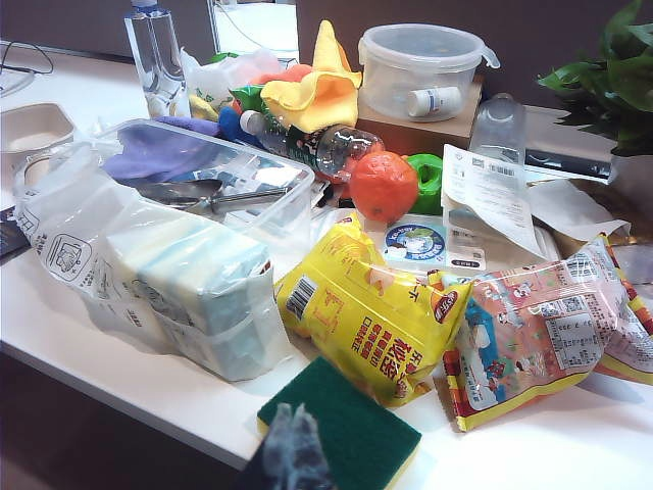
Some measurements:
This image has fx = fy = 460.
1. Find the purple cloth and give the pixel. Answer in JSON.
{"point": [154, 154]}
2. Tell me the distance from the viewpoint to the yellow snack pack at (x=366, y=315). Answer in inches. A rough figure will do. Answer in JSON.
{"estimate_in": 14}
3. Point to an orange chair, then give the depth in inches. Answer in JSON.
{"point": null, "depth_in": null}
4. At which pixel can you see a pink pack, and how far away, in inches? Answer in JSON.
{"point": [541, 337], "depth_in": 14}
